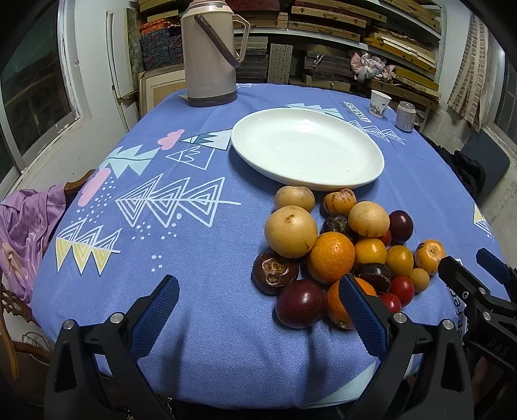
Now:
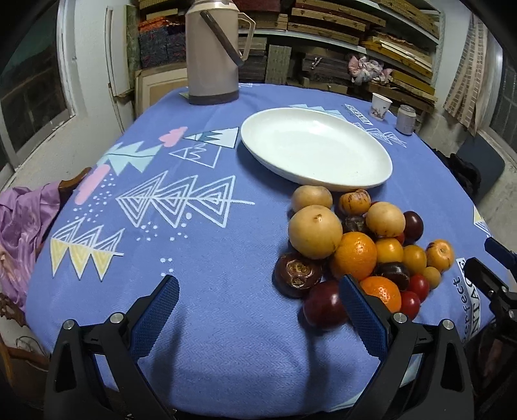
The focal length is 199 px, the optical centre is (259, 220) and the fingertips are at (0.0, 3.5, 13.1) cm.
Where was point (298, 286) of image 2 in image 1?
[272, 283]
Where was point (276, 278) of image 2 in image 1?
[253, 275]
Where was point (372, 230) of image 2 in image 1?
[353, 230]
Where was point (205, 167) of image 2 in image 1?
[197, 169]
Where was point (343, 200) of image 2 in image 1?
[327, 200]
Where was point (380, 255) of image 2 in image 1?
[359, 256]
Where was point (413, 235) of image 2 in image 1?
[401, 235]
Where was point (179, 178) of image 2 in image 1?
[173, 180]
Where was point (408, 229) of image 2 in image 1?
[395, 229]
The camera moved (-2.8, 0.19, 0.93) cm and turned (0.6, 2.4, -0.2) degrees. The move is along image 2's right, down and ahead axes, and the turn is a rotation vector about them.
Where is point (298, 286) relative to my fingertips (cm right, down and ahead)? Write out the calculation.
Match in image 1: (272, 283)
Lens distortion: small
With the camera's turn undone = (272, 283) rotated by (-0.6, -2.4, 0.2) degrees = (263, 285)
Disparity in x = 263 - 298 = -35 px
Pixels from centre = 263 - 259 = 4 px
Depth = (focal length * move right - pixels from centre * move ahead) / disparity = (199 * (-2.8) - 4 * 0.93) / (-35) = (-557.2 - 3.72) / (-35) = -560.92 / (-35) = 16.0 cm
Right of the camera ≈ 3.3 cm
Down from the camera ≈ 5.6 cm
From the fingertips = (right, down, depth) - fingertips = (3.3, 5.6, 16.0) - (0.0, 3.5, 13.1) = (3.3, 2.1, 2.9) cm
Is that point where the fingertips would close? no
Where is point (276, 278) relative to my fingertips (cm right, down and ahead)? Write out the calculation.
Match in image 1: (253, 275)
Lens distortion: small
With the camera's turn undone = (253, 275) rotated by (-0.6, -2.4, 0.2) degrees = (244, 277)
Disparity in x = 244 - 276 = -32 px
Pixels from centre = 244 - 259 = -15 px
Depth = (focal length * move right - pixels from centre * move ahead) / disparity = (199 * (-2.8) - (-15) * 0.93) / (-32) = (-557.2 - (-13.95)) / (-32) = -543.25 / (-32) = 17.0 cm
Right of the camera ≈ 1.5 cm
Down from the camera ≈ 5.2 cm
From the fingertips = (right, down, depth) - fingertips = (1.5, 5.2, 17.0) - (0.0, 3.5, 13.1) = (1.5, 1.7, 3.9) cm
Is that point where the fingertips would close? no
